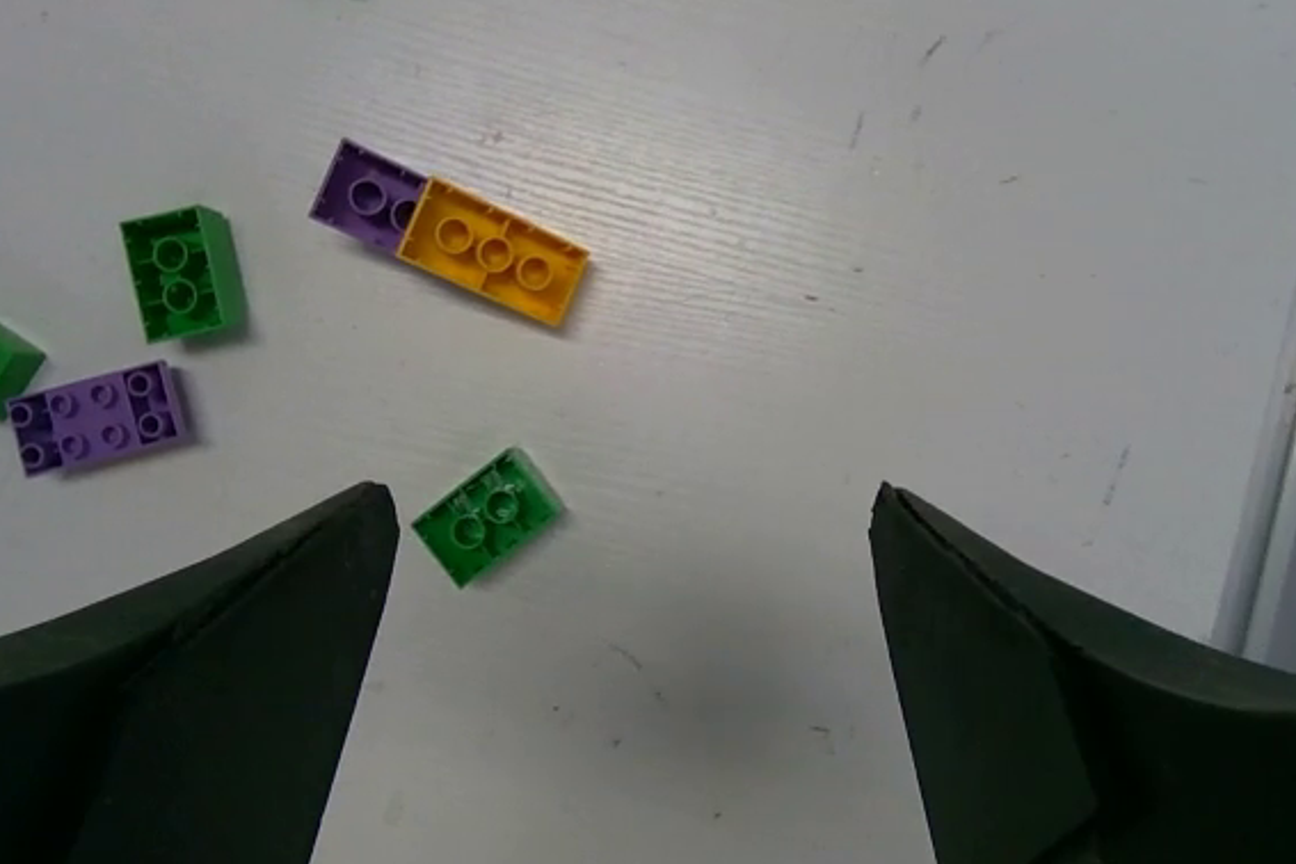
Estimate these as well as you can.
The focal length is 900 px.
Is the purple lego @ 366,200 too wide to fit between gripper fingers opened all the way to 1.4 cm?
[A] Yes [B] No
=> [A] Yes
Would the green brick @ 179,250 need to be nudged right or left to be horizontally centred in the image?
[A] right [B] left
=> [A] right
